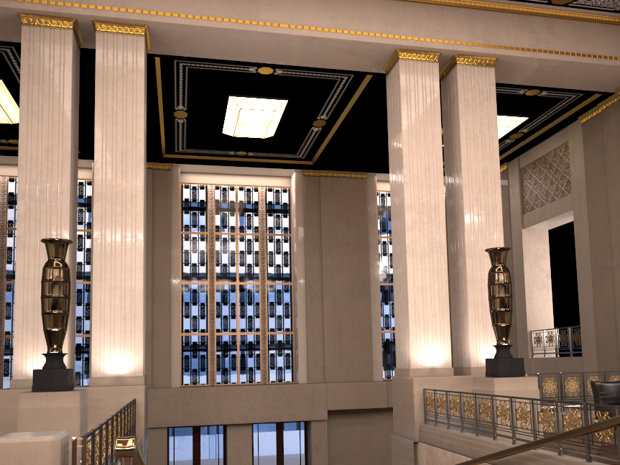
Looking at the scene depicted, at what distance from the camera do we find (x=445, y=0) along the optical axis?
10984 millimetres

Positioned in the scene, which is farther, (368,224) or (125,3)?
(368,224)

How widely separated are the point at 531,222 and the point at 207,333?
28.5ft

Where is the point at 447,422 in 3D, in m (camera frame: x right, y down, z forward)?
(1.91, 2.63, 8.51)

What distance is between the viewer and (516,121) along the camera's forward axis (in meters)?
14.1

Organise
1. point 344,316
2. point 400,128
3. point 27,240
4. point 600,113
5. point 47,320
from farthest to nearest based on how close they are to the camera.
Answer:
1. point 344,316
2. point 600,113
3. point 400,128
4. point 27,240
5. point 47,320

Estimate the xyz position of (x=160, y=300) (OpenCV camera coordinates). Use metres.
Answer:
(-3.72, 1.69, 15.79)

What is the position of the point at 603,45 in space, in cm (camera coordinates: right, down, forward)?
(522, -330, 1152)

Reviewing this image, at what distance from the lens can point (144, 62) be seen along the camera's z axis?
9.91 metres

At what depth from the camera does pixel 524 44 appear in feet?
36.7

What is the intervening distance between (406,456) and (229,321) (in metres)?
8.09

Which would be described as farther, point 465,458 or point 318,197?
point 318,197

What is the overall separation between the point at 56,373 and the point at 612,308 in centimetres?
1035

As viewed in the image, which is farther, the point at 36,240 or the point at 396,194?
the point at 396,194

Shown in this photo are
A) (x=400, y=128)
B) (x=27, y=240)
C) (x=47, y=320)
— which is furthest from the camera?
(x=400, y=128)

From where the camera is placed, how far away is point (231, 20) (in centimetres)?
1014

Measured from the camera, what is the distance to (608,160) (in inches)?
505

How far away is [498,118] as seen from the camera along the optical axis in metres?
14.0

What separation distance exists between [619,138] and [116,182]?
949 centimetres

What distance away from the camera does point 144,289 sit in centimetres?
938

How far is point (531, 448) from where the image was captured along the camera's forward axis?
5.95m

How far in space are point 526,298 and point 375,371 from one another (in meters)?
4.33

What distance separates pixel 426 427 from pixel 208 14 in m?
7.04
